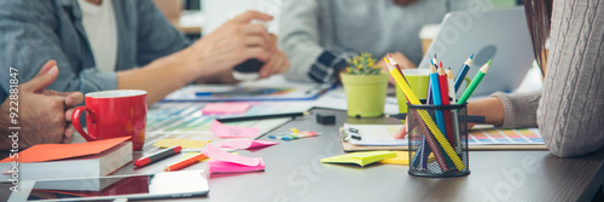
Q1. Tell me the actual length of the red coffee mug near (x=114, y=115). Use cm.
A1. 11.0cm

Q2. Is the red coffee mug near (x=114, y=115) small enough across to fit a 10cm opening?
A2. yes

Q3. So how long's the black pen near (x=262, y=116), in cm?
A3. 16.8cm

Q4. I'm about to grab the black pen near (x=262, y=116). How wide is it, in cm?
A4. 0.7cm

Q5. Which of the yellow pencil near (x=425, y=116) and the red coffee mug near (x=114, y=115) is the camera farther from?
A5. the red coffee mug

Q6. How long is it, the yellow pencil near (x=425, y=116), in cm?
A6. 17.6cm

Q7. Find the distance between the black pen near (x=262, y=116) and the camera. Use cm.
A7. 154.0cm

